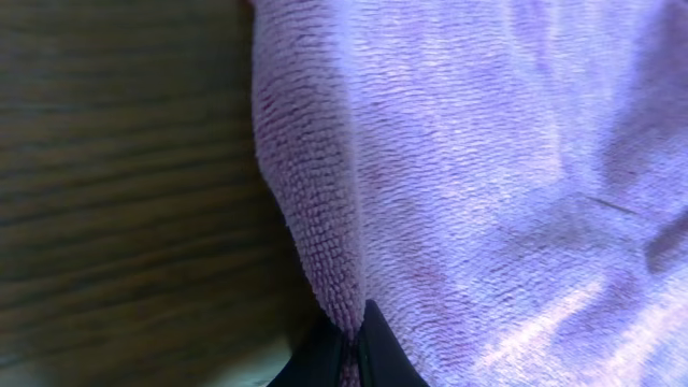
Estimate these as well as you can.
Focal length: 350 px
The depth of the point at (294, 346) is 10 centimeters.
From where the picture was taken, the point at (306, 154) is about 9 centimeters away.
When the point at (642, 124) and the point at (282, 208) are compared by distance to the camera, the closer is the point at (282, 208).
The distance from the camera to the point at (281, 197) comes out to 10 centimeters.
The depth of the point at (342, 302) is 9 centimeters.
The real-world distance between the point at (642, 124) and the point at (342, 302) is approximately 17 centimeters.
